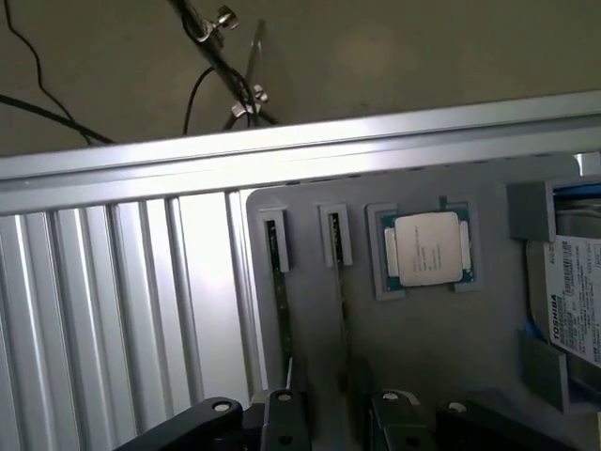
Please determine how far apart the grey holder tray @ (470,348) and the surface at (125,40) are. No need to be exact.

121 cm

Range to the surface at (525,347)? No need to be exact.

22 cm

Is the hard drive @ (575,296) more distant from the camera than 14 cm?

Yes

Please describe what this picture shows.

The picture shows a view past black gripper fingers of a grey holder containing computer components, set beside ridged silver metal inside a metal frame.

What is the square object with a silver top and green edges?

It is a computer processor.

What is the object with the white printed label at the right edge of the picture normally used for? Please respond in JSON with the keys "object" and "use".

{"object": "hard drive", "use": "storing digital data"}

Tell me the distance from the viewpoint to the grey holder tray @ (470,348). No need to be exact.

23 cm

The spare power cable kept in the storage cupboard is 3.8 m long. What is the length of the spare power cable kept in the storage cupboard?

3.8 m

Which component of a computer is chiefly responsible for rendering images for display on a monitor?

The graphics processing unit

